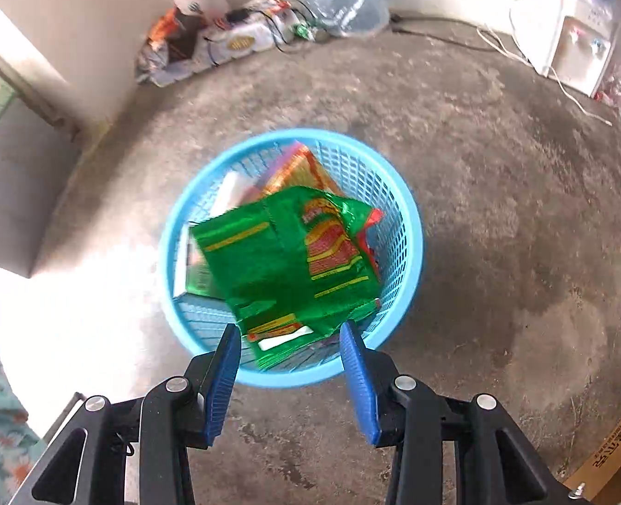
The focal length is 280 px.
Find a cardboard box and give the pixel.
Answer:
[614,460]

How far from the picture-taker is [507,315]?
358mm

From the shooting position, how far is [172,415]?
0.198ft

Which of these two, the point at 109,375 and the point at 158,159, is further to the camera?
the point at 158,159

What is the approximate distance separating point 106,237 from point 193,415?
70.0 centimetres

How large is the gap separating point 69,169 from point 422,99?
1.201 meters

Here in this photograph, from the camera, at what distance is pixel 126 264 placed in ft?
1.733

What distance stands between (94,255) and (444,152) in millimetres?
821

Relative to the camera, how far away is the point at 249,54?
718 millimetres

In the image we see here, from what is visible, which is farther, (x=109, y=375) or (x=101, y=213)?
(x=101, y=213)

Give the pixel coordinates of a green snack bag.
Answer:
[287, 261]

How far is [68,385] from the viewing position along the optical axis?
1.502 ft

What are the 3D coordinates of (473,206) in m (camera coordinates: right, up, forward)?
(0.280, 0.080, 0.425)

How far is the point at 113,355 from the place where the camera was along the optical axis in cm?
46.3

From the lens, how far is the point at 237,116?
61.0cm

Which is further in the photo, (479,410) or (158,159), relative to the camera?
(158,159)

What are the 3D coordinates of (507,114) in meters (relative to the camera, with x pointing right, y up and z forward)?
(0.450, 0.312, 0.471)

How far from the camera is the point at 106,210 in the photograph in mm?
612

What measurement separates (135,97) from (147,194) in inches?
22.74

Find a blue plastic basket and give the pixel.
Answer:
(402,215)
